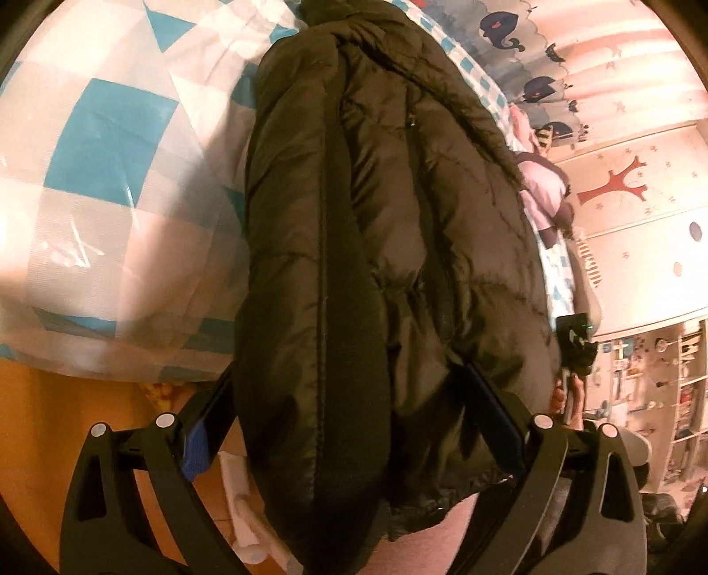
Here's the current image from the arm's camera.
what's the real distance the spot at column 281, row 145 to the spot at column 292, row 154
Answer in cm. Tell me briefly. roughly 0.7 centimeters
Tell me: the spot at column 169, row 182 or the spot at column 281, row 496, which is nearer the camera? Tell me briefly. The spot at column 281, row 496 is nearer.
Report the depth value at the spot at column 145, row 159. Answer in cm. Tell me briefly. It's about 8.6 centimeters away.
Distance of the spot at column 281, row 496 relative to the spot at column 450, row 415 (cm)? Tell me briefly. My estimate is 7.2 centimeters.
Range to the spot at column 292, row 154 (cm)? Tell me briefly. Maybe 8.9 centimeters.
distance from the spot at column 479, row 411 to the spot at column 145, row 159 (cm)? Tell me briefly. Close to 17.6 centimeters.
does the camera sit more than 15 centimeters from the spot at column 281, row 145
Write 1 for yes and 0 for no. 0
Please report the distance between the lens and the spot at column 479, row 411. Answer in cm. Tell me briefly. Estimated at 8.9 centimeters.
